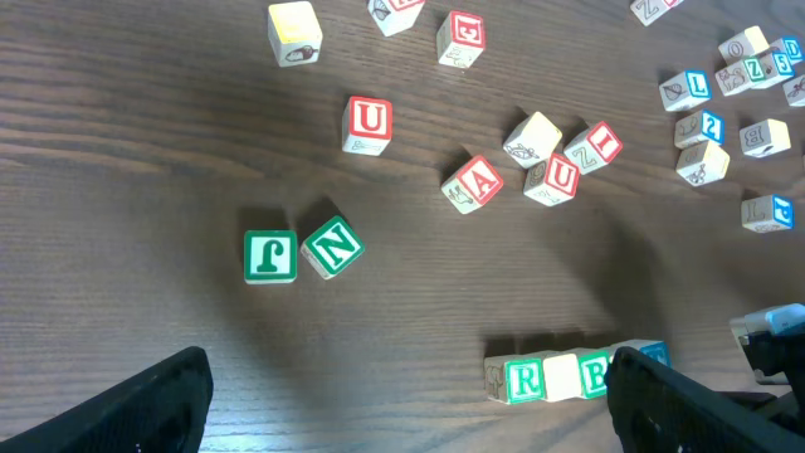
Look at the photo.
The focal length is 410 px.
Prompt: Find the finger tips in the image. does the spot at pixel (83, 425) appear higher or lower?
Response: lower

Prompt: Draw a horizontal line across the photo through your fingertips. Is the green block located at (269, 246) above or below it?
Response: above

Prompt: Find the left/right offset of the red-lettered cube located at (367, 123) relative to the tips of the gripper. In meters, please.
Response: left by 0.026 meters

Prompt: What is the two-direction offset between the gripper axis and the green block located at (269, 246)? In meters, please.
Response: left by 0.082 meters / down by 0.048 meters

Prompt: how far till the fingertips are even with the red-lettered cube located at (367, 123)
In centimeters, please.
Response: around 21.8 centimeters

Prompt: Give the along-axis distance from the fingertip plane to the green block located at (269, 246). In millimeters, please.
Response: around 147 millimeters

